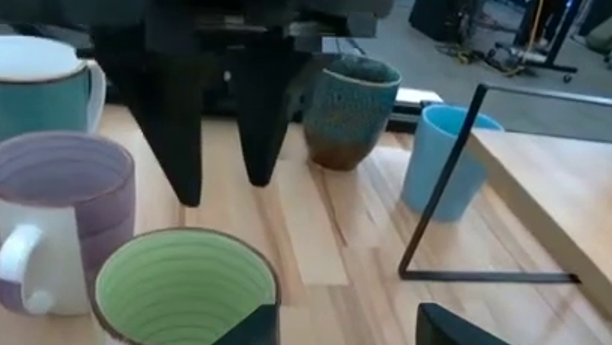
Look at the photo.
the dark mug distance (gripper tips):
424 mm
